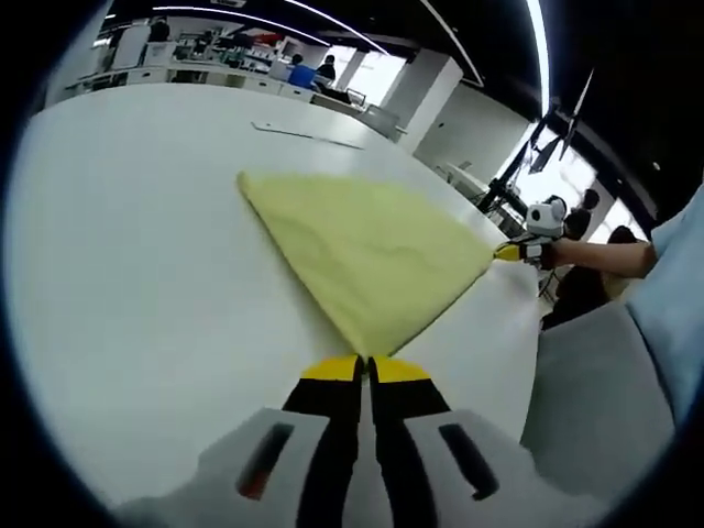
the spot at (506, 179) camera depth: 0.897 m
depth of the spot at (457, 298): 0.235 m
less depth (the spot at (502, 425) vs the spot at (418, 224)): the spot at (502, 425)
